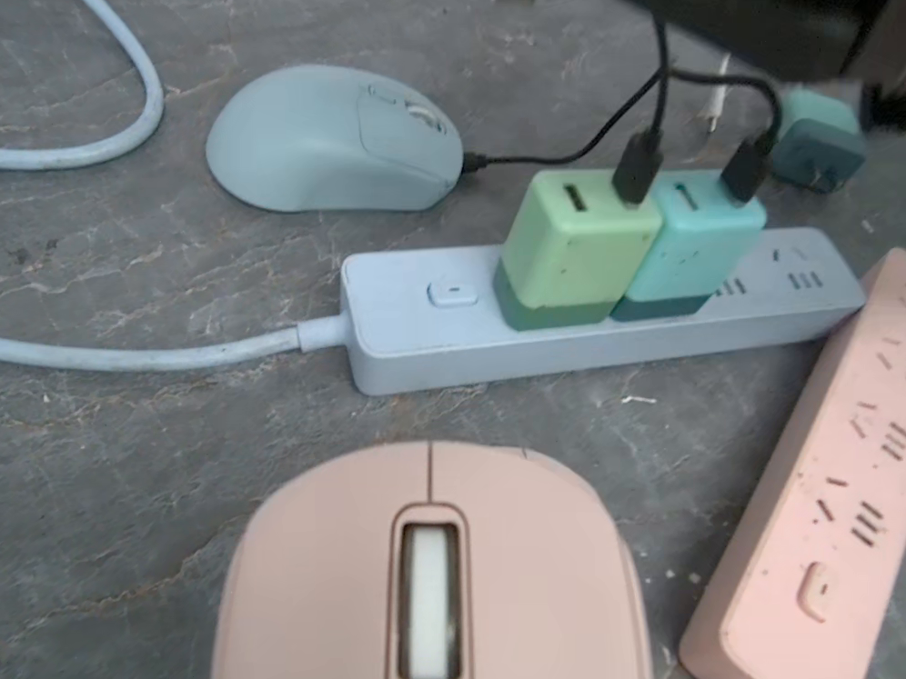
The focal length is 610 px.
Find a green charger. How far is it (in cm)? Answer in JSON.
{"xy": [576, 247], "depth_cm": 18.9}
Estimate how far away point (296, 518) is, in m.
0.086
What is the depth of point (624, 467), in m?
0.238
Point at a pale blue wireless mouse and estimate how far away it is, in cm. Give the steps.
Location: (333, 143)
Edges: (207, 138), (460, 138)
Span in pixels = 460 - 207 = 253 px
Physical span ~ 10.8 cm
Depth = focal length * physical span / span in pixels = 610 * 10.8 / 253 = 26.0 cm
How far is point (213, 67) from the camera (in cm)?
29.8
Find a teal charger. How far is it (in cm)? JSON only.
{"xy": [691, 240], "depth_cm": 20.0}
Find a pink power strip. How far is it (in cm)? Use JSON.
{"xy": [854, 482], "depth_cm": 22.0}
